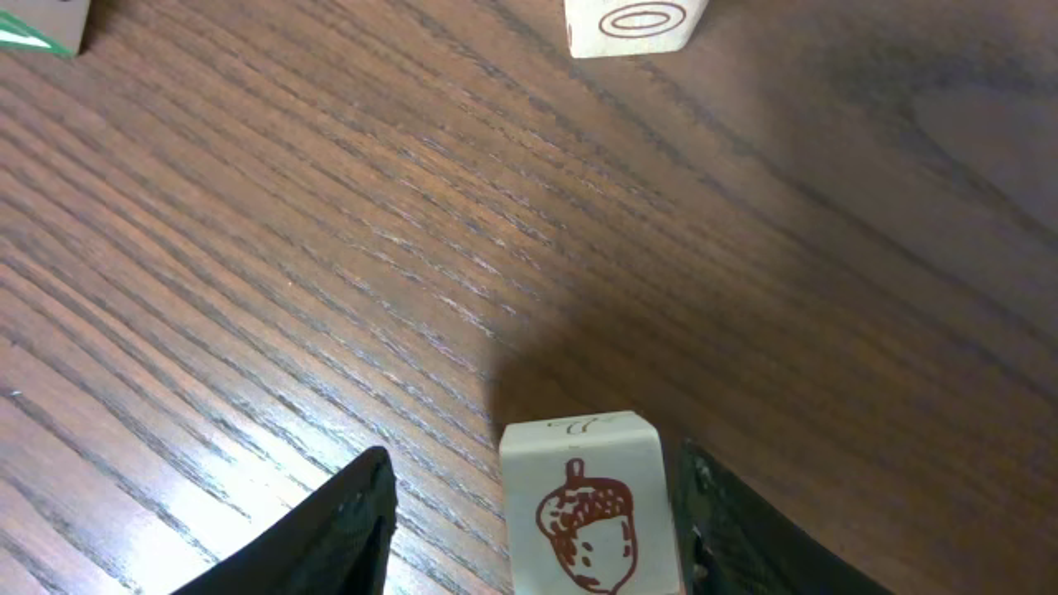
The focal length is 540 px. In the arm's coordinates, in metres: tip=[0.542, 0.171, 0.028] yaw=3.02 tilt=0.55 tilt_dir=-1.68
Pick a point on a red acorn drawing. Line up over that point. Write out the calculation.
Red acorn drawing: pixel (586, 523)
Where the gripper would land: (522, 487)
Error right in the image ≈ 0.012 m
Error up in the image ≈ -0.007 m
Image right, in the arm's axes = (cos(yaw), sin(yaw)) = (cos(3.02), sin(3.02)) = (-0.993, 0.121)
Image up, in the arm's axes = (-sin(yaw), cos(yaw)) = (-0.121, -0.993)
Move = error right × image right + error up × image up = 0.012 × (-0.993, 0.121) + (-0.007) × (-0.121, -0.993) = (-0.011, 0.008) m
Target = tip + move = (0.542, 0.171) + (-0.011, 0.008) = (0.531, 0.179) m
Distance to move = √((-0.011)² + 0.008²) = 0.014 m
Lined up to begin with (within 0.02 m)? 0.014 < 0.02, so yes
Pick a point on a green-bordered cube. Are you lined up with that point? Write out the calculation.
Green-bordered cube: pixel (35, 32)
Where the gripper would land: (522, 487)
Error right in the image ≈ -0.119 m
Error up in the image ≈ 0.100 m
Image right, in the arm's axes = (cos(yaw), sin(yaw)) = (cos(3.02), sin(3.02)) = (-0.993, 0.121)
Image up, in the arm's axes = (-sin(yaw), cos(yaw)) = (-0.121, -0.993)
Move = error right × image right + error up × image up = -0.119 × (-0.993, 0.121) + 0.100 × (-0.121, -0.993) = (0.106, -0.114) m
Target = tip + move = (0.542, 0.171) + (0.106, -0.114) = (0.648, 0.057) m
Distance to move = √(0.106² + (-0.114)²) = 0.156 m
Lined up (within 0.02 m)? 0.156 ≥ 0.02, so no
